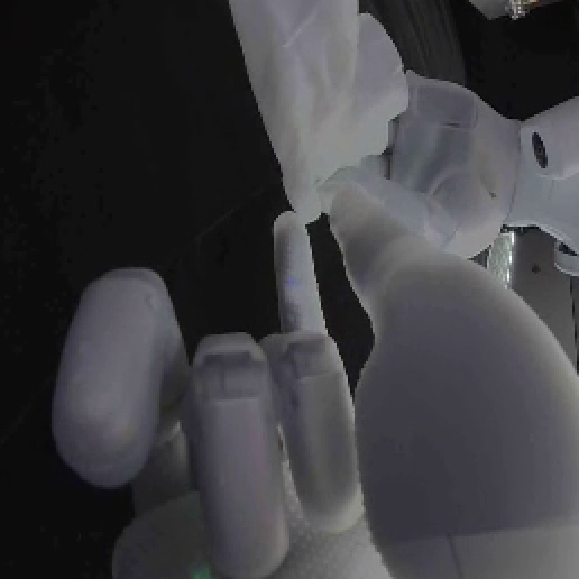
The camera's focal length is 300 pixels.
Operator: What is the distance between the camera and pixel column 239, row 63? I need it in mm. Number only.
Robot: 611
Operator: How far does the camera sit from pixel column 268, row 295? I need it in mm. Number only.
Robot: 669
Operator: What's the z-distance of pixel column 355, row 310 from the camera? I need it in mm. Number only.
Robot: 857
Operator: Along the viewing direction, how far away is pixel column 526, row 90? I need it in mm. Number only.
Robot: 1695
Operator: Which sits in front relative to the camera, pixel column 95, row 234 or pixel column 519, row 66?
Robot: pixel column 95, row 234
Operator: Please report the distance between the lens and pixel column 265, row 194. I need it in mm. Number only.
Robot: 669
